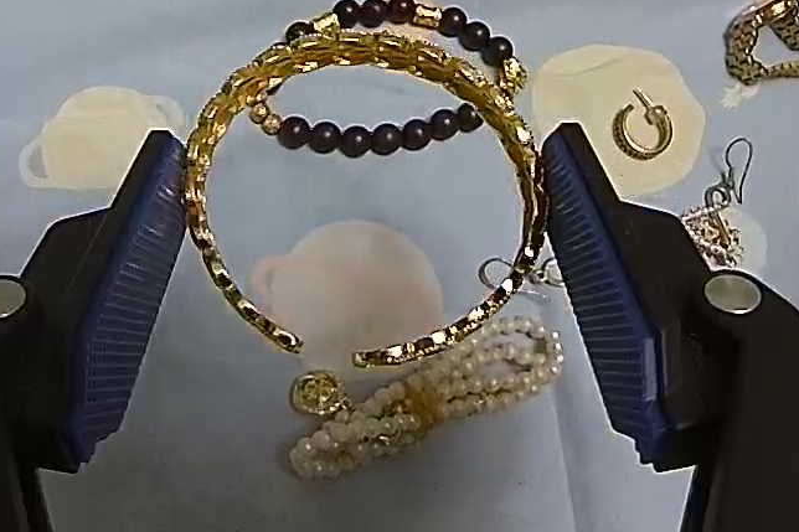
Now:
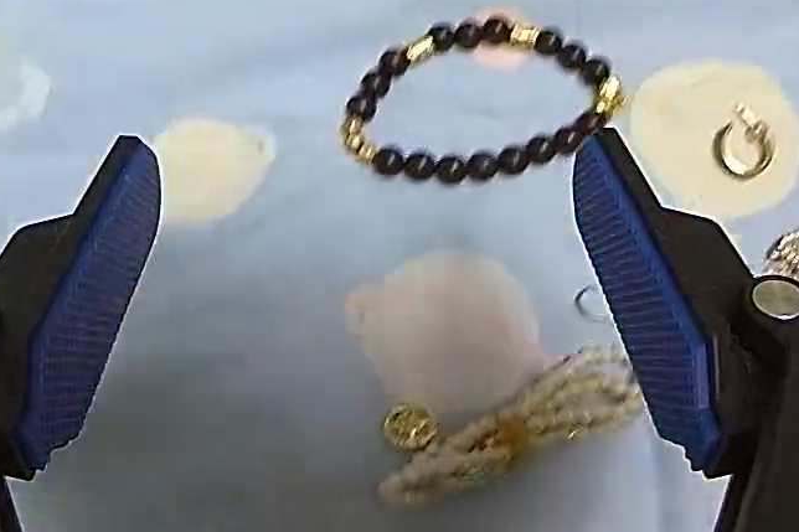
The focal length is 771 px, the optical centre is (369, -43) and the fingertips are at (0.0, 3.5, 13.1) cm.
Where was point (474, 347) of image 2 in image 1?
[381, 316]
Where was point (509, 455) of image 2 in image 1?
[418, 424]
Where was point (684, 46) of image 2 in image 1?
[586, 30]
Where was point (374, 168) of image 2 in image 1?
[278, 138]
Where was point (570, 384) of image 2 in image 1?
[476, 354]
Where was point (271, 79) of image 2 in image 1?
[176, 50]
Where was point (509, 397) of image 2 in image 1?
[416, 365]
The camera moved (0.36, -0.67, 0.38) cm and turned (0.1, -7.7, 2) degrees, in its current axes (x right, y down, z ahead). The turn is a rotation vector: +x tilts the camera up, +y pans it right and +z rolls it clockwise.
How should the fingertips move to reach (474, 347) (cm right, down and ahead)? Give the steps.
Same point in image 1: (381, 316)
Lens distortion: too large to triangulate
Estimated depth ≈ 16.5 cm
Right of the camera ≈ 2.5 cm
Down from the camera ≈ 9.3 cm
From the fingertips = (right, down, depth) - fingertips = (2.5, 9.3, 16.5) - (0.0, 3.5, 13.1) = (2.5, 5.8, 3.4) cm
Is that point where the fingertips would close? no
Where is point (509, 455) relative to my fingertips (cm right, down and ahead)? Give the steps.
Same point in image 1: (418, 424)
Lens distortion: too large to triangulate
Estimated depth ≈ 14.2 cm
Right of the camera ≈ 3.1 cm
Down from the camera ≈ 11.0 cm
From the fingertips = (right, down, depth) - fingertips = (3.1, 11.0, 14.2) - (0.0, 3.5, 13.1) = (3.1, 7.5, 1.1) cm
Is that point where the fingertips would close? no
